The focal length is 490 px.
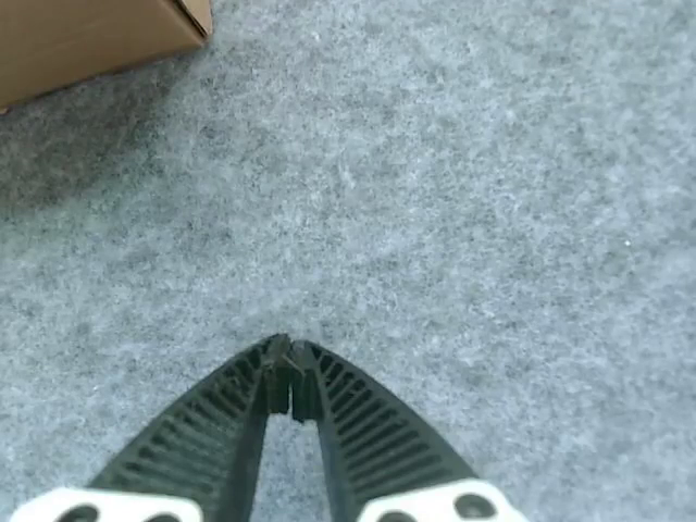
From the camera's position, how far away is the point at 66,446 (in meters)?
0.150

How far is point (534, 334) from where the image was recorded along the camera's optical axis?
0.126 meters

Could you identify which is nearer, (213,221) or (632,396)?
(632,396)

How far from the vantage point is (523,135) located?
132 mm

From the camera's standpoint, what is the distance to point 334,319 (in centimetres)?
13.7

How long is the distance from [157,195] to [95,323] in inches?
1.72

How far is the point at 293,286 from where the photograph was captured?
14.1cm

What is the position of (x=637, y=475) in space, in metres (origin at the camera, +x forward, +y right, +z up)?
(0.117, 0.071, -0.053)

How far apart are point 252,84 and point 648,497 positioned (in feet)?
0.498

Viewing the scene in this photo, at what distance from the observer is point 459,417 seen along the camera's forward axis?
0.419ft

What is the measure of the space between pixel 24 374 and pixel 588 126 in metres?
0.181

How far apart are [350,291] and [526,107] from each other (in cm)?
6.9

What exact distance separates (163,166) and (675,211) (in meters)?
0.142

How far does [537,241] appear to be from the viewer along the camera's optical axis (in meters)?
0.129

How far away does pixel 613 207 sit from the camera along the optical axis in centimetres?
12.6

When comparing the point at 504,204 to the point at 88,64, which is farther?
the point at 88,64

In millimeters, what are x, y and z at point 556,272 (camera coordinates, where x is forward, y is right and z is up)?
(127, 55, -5)

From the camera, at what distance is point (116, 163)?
6.25 inches

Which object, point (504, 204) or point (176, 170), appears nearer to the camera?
point (504, 204)

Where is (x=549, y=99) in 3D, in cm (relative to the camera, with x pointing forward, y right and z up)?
(13.2, 5.6, 4.1)

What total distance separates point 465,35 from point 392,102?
0.090ft
